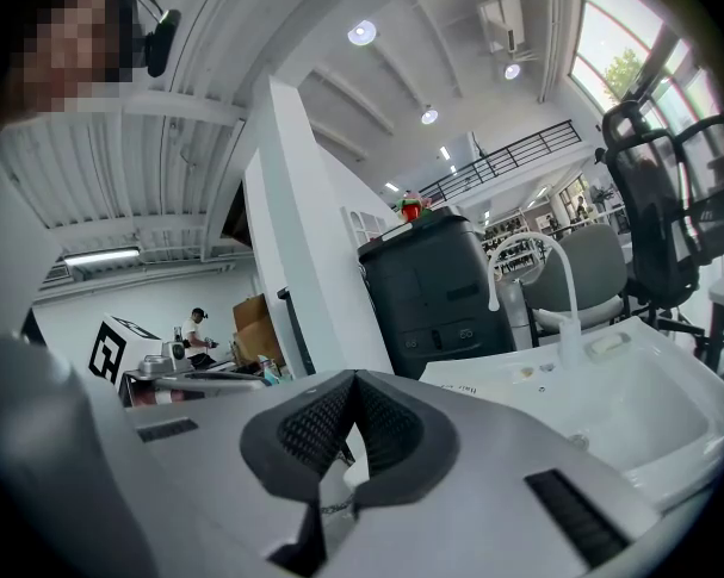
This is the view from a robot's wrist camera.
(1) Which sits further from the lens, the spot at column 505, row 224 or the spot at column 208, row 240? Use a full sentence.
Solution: Given the spot at column 208, row 240 and the spot at column 505, row 224, the farther one from the lens is the spot at column 505, row 224.
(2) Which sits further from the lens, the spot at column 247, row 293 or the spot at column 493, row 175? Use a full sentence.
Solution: Given the spot at column 493, row 175 and the spot at column 247, row 293, the farther one from the lens is the spot at column 493, row 175.
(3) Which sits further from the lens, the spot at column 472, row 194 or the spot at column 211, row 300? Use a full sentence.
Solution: Given the spot at column 211, row 300 and the spot at column 472, row 194, the farther one from the lens is the spot at column 472, row 194.
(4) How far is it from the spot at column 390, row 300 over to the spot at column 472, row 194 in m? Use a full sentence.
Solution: The real-world distance between the spot at column 390, row 300 and the spot at column 472, row 194 is approximately 5.85 meters.
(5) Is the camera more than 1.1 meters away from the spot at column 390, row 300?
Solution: No
